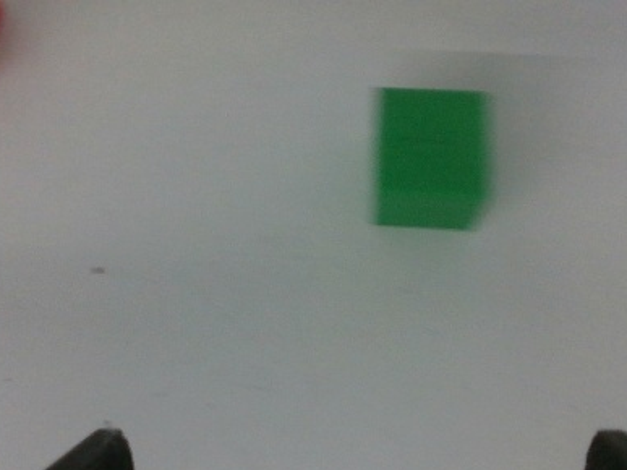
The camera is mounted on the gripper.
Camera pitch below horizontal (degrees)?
75

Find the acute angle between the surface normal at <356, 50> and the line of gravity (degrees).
0

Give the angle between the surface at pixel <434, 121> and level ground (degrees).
4

